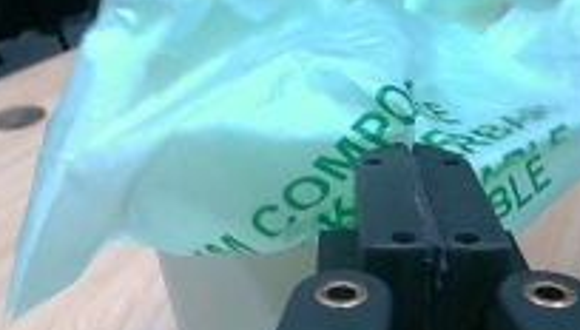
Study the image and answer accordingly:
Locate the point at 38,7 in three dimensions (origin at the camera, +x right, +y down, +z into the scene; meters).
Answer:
(-0.977, -0.618, 2.573)

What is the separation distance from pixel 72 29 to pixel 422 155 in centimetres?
279.0

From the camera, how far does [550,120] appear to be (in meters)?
0.139

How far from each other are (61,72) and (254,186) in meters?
0.580

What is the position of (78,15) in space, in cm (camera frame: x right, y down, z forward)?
(-89.2, -63.5, 277.7)

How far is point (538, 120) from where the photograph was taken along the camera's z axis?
0.139m

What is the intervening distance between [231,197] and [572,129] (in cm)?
8.0

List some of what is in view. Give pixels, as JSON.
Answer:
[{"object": "white cup", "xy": [226, 308]}]

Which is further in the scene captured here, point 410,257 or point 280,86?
point 280,86

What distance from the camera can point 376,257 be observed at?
7.9 centimetres

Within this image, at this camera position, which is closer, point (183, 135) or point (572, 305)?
point (572, 305)

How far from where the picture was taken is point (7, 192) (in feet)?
1.510

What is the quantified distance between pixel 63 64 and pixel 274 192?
604 millimetres

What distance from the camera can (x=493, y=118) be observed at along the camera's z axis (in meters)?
0.141

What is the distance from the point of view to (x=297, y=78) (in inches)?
5.14

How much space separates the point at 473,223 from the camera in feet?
0.276

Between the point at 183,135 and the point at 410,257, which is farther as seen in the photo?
the point at 183,135

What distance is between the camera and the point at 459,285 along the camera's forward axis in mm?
78
